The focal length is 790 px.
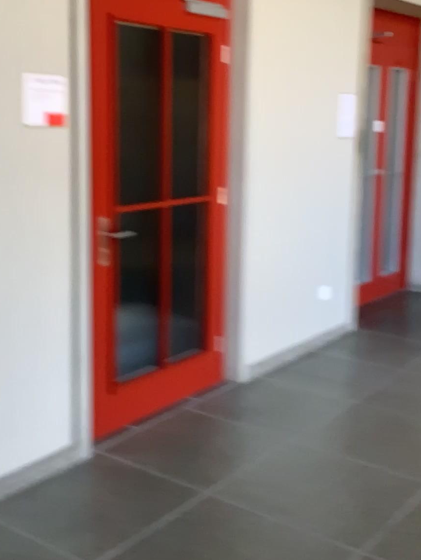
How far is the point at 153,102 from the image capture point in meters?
4.12

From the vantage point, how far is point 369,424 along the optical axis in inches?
160

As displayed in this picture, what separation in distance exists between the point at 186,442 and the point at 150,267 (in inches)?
39.4

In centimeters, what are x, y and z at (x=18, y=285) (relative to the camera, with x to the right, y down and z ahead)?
(-78, 2, 321)

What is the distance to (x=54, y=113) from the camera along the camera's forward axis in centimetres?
322

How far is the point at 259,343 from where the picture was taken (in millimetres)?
4701

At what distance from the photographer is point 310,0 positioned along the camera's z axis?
4.72m

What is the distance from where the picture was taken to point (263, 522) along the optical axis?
3.11 meters

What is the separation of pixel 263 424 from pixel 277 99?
1.84 m

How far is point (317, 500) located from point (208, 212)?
1.82 meters

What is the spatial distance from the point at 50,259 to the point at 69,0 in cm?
109

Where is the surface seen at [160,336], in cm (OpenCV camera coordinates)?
(-27, 31, 437)

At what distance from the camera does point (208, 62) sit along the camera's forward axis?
14.0ft

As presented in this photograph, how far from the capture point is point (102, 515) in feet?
10.3

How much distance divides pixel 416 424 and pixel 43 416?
1.88 meters

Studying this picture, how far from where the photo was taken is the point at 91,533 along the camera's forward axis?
9.83 ft

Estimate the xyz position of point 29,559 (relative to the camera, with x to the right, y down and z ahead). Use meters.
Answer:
(-0.63, 0.97, 2.82)
